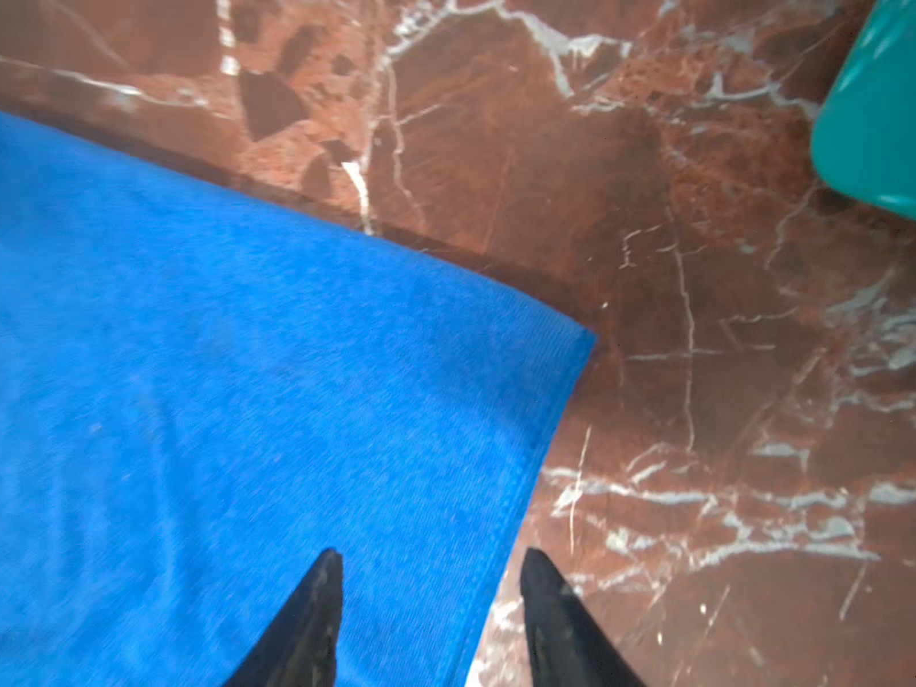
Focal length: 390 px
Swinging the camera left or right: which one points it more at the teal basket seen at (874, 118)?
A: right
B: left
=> A
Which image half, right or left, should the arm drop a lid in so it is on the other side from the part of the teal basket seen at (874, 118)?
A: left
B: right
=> A
